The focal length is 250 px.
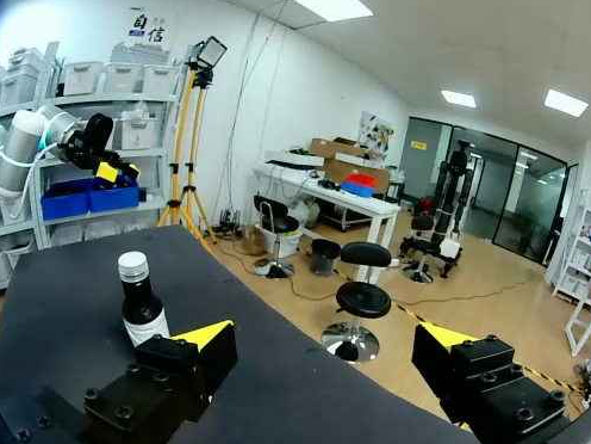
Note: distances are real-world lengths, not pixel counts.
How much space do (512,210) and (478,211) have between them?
62.0 cm

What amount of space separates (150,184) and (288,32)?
2.017m

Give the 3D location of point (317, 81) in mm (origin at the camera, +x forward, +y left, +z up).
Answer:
(2594, -204, 1634)

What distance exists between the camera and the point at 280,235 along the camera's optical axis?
1.979 metres

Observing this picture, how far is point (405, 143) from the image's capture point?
410.2cm

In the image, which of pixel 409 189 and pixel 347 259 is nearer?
pixel 347 259

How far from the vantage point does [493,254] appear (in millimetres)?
2758

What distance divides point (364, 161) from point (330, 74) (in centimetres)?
119.1

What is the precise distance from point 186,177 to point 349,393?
2108mm

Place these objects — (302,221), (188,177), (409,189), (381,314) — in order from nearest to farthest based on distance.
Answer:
(381,314), (188,177), (302,221), (409,189)

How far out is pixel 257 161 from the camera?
2520mm

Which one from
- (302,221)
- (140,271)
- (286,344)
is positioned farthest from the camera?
(302,221)

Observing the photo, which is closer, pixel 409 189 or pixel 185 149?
pixel 185 149

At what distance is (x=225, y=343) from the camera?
9.4cm

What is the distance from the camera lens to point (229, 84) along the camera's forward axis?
79.66 inches

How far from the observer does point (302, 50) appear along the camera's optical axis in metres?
2.314

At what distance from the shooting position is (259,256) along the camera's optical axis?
2163 millimetres

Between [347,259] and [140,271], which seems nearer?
[140,271]

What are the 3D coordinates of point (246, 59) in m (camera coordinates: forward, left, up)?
(2.011, 0.519, 1.556)

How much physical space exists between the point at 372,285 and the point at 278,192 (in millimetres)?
1393

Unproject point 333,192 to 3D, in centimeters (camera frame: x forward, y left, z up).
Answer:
(184.5, -27.5, 21.9)

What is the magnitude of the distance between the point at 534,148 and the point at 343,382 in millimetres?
4303

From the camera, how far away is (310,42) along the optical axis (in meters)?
2.324
